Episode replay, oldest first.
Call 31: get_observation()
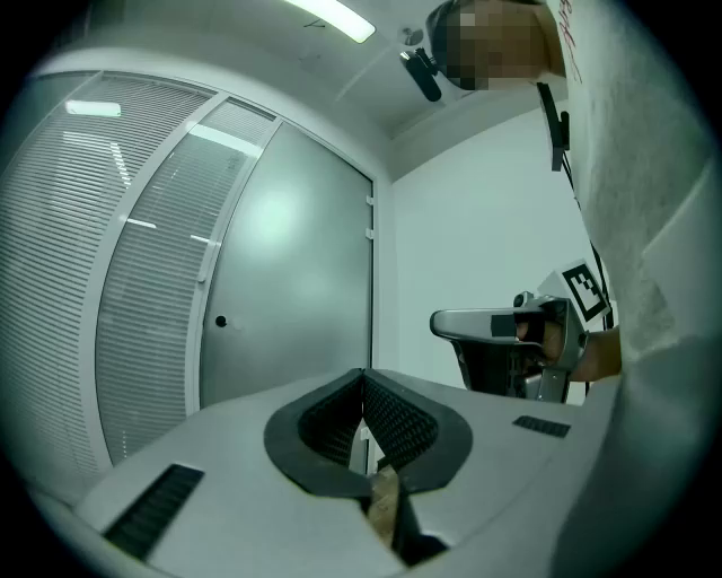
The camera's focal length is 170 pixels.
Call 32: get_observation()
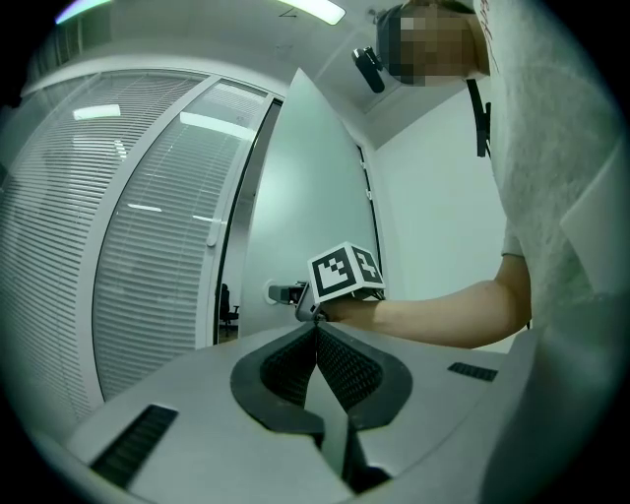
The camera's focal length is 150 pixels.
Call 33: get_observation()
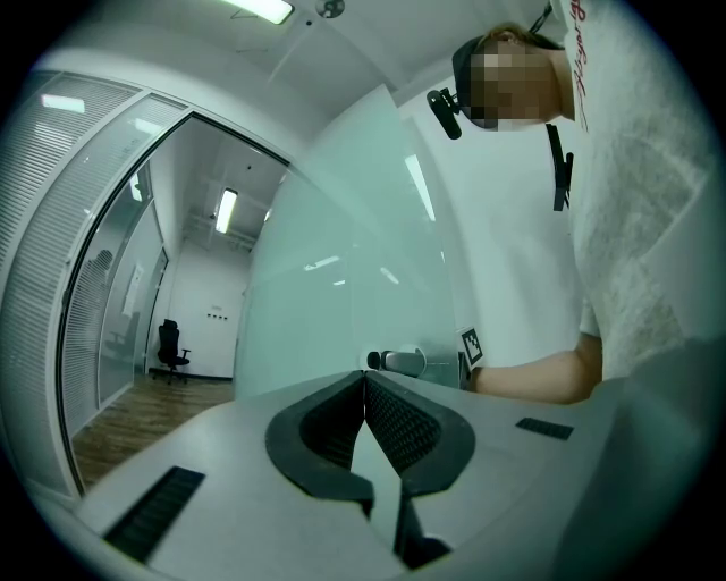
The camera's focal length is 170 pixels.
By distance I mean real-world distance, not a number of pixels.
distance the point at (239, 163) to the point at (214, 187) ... 748 mm
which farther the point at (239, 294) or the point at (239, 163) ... The point at (239, 294)
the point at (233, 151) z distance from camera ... 1879 mm
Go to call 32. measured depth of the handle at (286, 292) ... 244 mm
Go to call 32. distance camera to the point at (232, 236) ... 3711 mm
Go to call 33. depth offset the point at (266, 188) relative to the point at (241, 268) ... -920 mm
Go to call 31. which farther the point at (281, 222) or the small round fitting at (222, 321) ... The point at (281, 222)
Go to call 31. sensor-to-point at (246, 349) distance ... 571 mm
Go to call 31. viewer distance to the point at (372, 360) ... 951 mm
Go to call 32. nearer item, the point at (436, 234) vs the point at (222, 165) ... The point at (222, 165)
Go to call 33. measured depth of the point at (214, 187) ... 2314 mm
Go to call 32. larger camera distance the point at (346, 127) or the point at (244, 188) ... The point at (244, 188)
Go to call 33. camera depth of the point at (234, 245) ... 3561 mm
